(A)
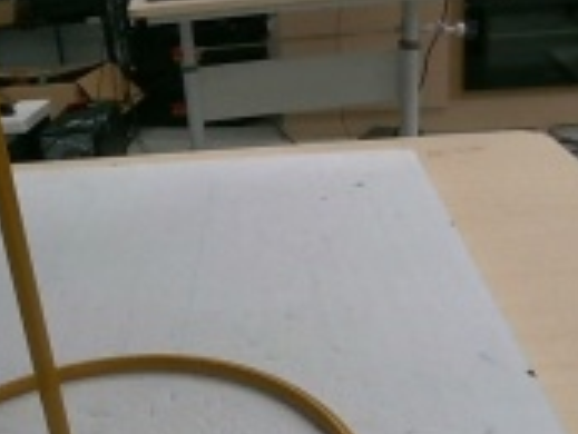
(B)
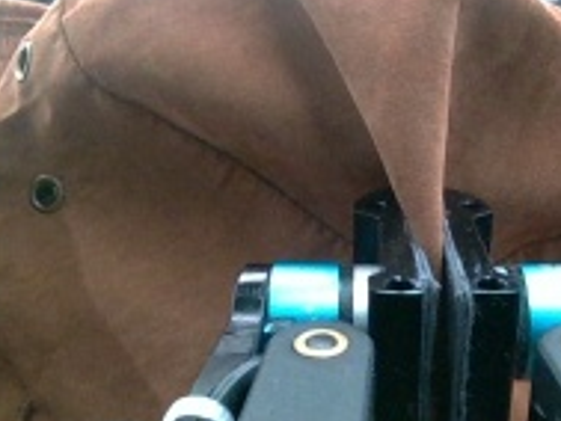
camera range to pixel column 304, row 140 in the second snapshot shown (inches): 5.4
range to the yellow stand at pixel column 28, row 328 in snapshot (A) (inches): 6.6
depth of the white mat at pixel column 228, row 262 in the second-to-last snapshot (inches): 13.9
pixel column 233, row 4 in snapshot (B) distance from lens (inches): 5.2
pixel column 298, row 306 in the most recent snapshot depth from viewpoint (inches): 3.4
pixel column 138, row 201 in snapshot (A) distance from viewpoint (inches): 17.2
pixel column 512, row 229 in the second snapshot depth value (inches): 6.0
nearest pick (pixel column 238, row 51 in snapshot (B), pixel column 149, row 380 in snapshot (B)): pixel column 238, row 51 in snapshot (B)
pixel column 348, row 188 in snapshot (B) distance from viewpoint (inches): 5.6
